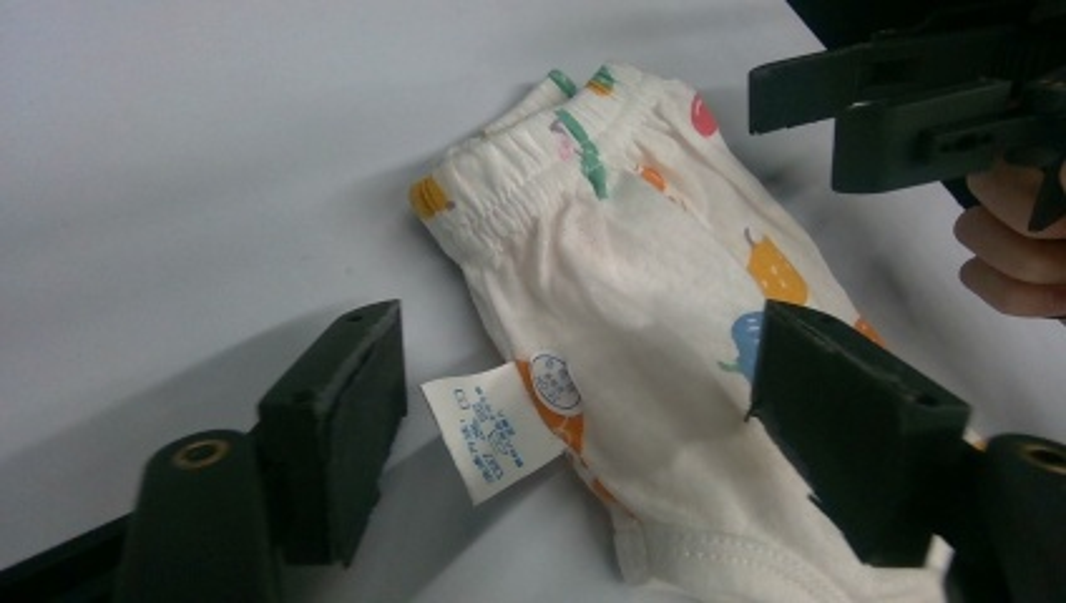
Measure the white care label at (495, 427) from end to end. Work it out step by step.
Real size ≈ 2.0 cm
Edge pixels: (470, 375), (519, 477)
Apparent size = √((519 − 470)² + (477 − 375)²) = 113 px
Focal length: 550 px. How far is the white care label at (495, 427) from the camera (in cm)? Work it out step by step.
Depth = focal length × real size / apparent size = 550 × 2.0 / 113 = 9.7 cm
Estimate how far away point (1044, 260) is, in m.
0.192
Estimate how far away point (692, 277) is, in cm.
12.5
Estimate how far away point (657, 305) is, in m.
0.119
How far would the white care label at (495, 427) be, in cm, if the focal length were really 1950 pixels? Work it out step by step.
Depth = focal length × real size / apparent size = 1950 × 2.0 / 113 = 34.5 cm
